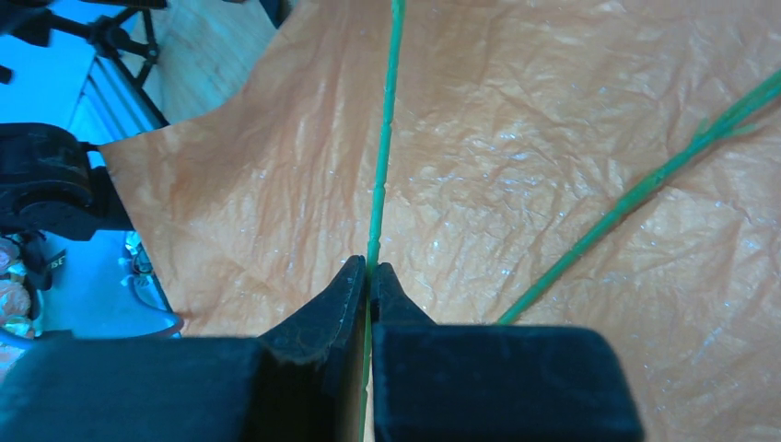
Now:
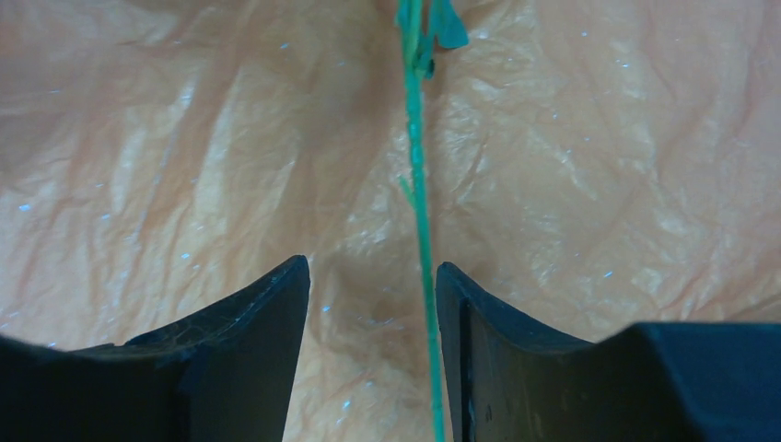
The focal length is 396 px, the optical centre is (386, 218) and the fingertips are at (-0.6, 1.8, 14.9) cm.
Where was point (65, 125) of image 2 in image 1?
[275, 127]
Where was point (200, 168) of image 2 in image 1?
[333, 118]
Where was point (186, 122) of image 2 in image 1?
[324, 98]
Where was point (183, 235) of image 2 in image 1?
[329, 160]
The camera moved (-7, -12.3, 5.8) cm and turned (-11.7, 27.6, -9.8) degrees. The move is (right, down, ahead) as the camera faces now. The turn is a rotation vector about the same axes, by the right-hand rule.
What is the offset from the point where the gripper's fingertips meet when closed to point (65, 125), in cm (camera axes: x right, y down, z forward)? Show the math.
Match in image 1: (275, 127)
Lens distortion: small
Without the rotation = (275, 127) rotated by (11.7, -27.6, 9.8) degrees = (25, -59)
Disparity in y = -59 − 125 = -184 px
Pixels from centre = -59 − 218 = -277 px
Depth = (focal length × move down − pixels from centre × move ahead) / disparity = (396 × (-12.3) − (-277) × 5.8) / (-184) = (-4870.8 − (-1606.6)) / (-184) = -3264.2 / (-184) = 17.7 cm
Right of the camera ≈ -14.6 cm
Down from the camera ≈ -4.2 cm
From the fingertips = (right, down, depth) − fingertips = (-14.6, -4.2, 17.7) − (-0.6, 1.8, 14.9) = (-14.0, -6.0, 2.8) cm
If I closed now, would that point be between the fingertips? no
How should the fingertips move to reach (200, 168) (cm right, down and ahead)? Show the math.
Match in image 1: (333, 118)
Lens distortion: small
Without the rotation = (333, 118) rotated by (11.7, -27.6, 9.8) degrees = (125, -38)
Disparity in y = -38 − 168 = -206 px
Pixels from centre = -38 − 218 = -256 px
Depth = (focal length × move down − pixels from centre × move ahead) / disparity = (396 × (-12.3) − (-256) × 5.8) / (-206) = (-4870.8 − (-1484.8)) / (-206) = -3386 / (-206) = 16.4 cm
Right of the camera = (x − centre x) × depth / focal length = (200 − 386) × 16.4 / 396 = -7.7 cm
Down from the camera = (y − centre y) × depth / focal length = (168 − 218) × 16.4 / 396 = -2.1 cm
From the fingertips = (right, down, depth) − fingertips = (-7.7, -2.1, 16.4) − (-0.6, 1.8, 14.9) = (-7.1, -3.9, 1.5) cm
If I closed now, would that point be between the fingertips? no
